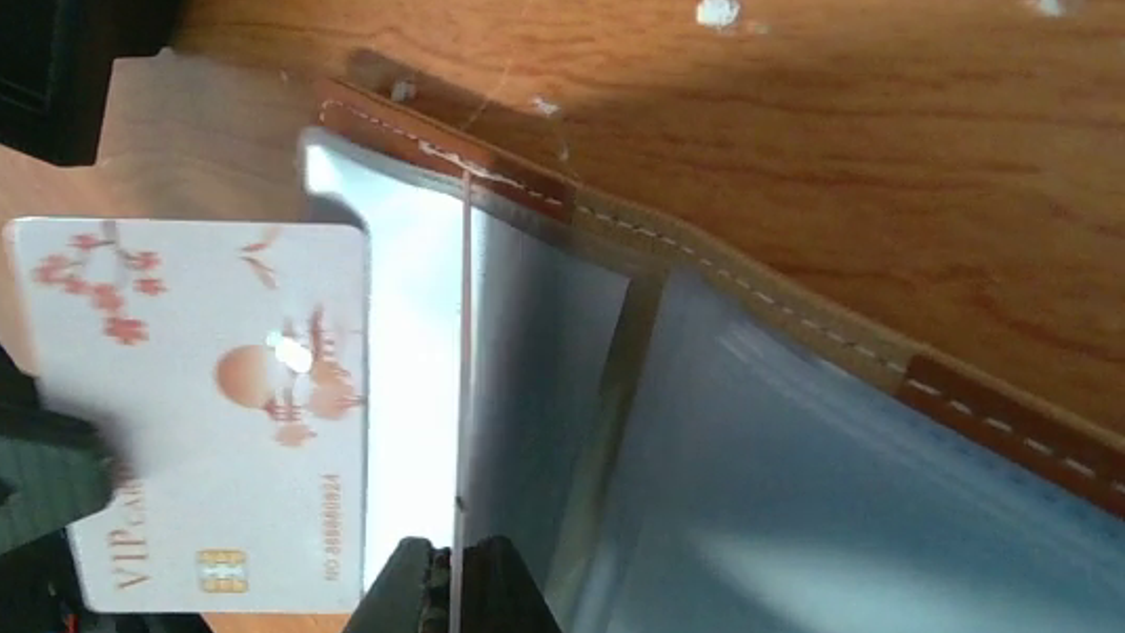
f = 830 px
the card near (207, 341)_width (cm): 5
